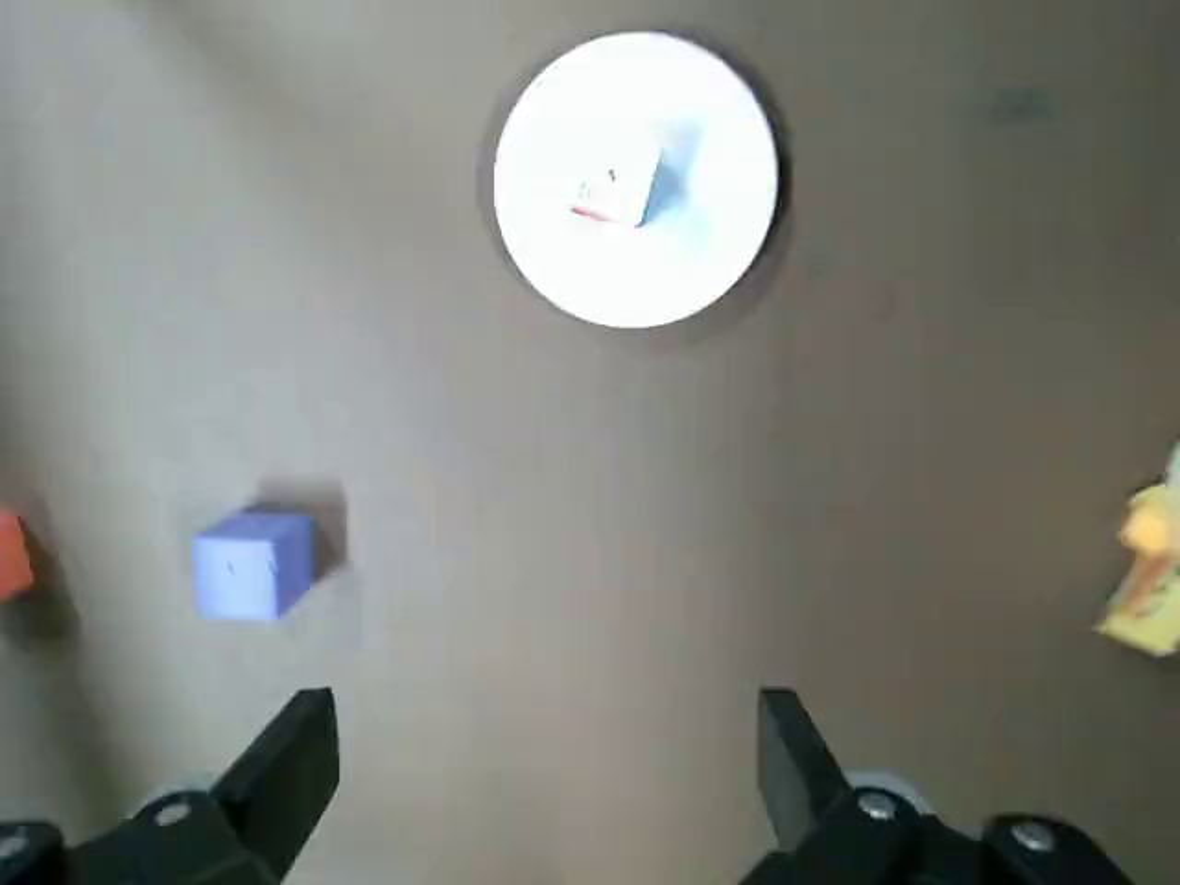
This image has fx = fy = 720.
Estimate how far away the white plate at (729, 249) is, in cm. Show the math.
Physical span ≈ 18.9 cm
Opposite edges: (601, 35), (673, 323)
Span in the image = √((673 − 601)² + (323 − 35)²) = 297 px
Depth = focal length × physical span / span in the image = 720 × 18.9 / 297 = 45.8 cm
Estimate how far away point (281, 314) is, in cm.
51.3
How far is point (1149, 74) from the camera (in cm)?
45.3
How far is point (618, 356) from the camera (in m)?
0.51
